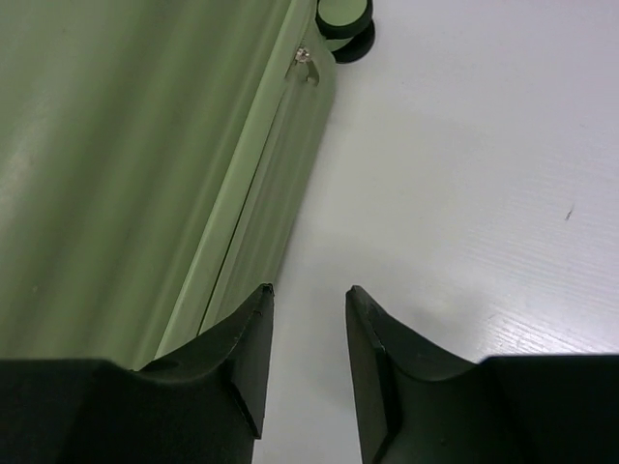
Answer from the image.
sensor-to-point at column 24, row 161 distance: 15.0 centimeters
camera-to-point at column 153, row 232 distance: 19.9 centimeters
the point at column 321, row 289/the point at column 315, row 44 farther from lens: the point at column 321, row 289
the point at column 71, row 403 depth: 3.2 centimeters
